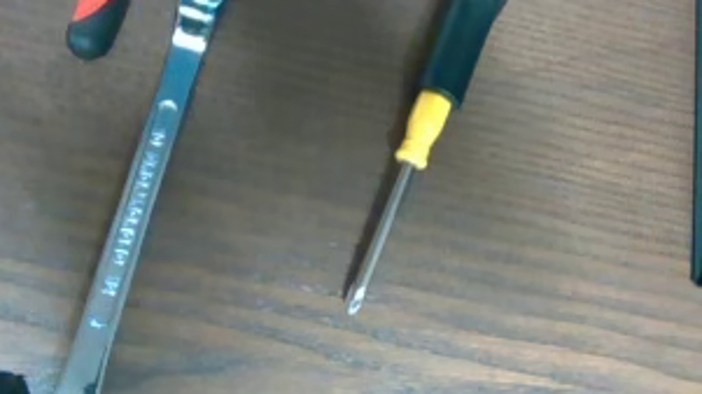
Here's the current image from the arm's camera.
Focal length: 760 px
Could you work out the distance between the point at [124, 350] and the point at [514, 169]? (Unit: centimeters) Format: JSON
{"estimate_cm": 13.6}

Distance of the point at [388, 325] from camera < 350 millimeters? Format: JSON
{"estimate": true}

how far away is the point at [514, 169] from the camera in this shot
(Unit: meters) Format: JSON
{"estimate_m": 0.258}

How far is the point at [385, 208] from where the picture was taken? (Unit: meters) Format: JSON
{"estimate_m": 0.243}

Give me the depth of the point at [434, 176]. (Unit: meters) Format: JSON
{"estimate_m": 0.252}

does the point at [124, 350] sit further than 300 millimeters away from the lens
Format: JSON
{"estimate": false}

